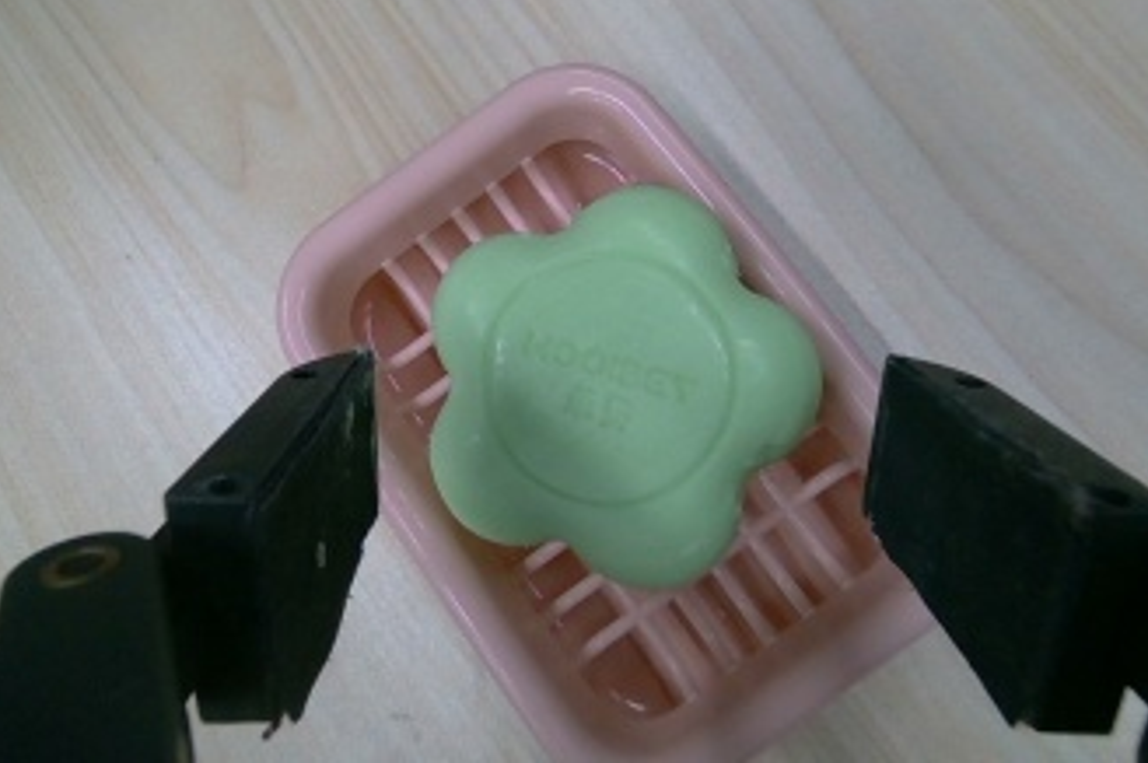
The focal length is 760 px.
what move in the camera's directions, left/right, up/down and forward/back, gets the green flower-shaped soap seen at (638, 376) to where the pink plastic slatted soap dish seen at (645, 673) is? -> 5 millimetres right / 57 millimetres down / 26 millimetres forward
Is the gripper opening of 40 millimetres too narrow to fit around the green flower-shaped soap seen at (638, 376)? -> yep
